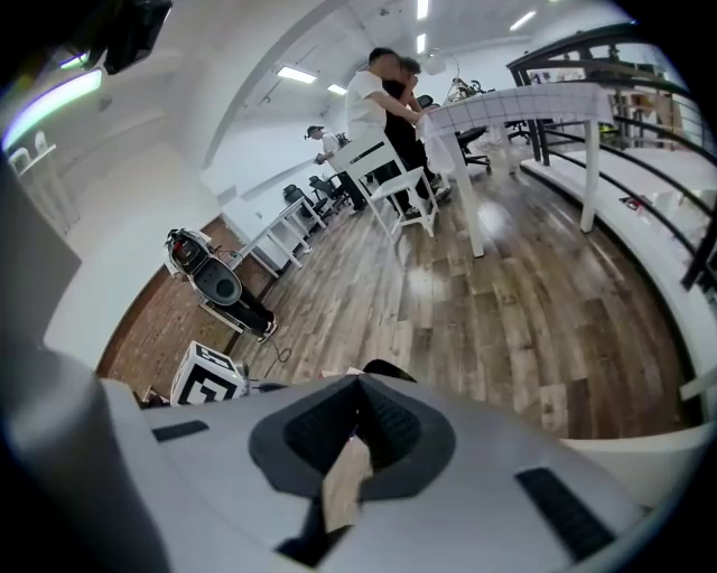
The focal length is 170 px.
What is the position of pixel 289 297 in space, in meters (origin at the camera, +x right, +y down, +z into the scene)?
(-0.860, 0.067, 1.984)

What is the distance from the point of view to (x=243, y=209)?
2.366 m

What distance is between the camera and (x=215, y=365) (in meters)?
0.140

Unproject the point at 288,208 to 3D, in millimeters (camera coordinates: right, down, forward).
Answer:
(-1205, -1398, 2572)

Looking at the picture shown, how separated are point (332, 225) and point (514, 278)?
305.9cm

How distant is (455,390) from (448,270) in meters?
0.643

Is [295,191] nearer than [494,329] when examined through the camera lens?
No

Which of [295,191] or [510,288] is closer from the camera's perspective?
[510,288]

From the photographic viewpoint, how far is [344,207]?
146.77 inches

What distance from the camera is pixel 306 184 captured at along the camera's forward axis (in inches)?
144.34

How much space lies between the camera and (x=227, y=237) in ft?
7.408

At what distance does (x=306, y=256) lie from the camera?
2723mm

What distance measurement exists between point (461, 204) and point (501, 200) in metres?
0.348

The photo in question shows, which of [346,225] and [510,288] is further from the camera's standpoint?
[346,225]

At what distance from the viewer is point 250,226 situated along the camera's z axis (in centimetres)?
245.1

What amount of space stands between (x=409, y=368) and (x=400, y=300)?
16.09 inches

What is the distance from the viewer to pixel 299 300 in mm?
1762
